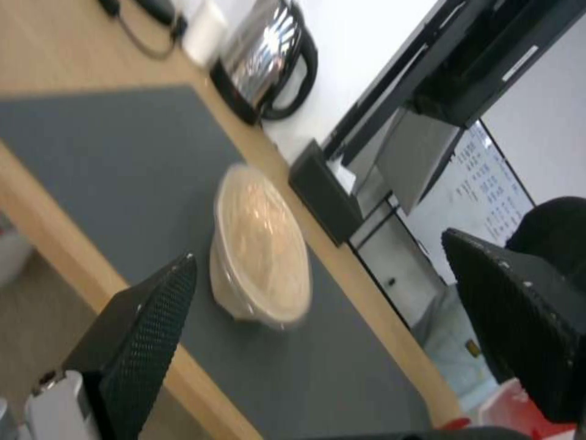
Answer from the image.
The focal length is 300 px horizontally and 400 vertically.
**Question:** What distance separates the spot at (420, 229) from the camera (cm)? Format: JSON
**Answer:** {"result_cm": 271.6}

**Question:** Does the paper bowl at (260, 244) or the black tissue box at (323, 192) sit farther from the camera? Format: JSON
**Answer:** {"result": "black tissue box"}

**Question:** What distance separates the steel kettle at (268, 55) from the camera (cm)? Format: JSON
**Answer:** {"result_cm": 67.0}

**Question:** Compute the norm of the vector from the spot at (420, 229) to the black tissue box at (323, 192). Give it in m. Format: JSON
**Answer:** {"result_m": 2.245}

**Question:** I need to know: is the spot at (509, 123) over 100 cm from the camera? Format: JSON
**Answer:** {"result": true}

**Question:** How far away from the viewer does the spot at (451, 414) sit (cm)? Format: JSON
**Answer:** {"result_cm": 85.1}

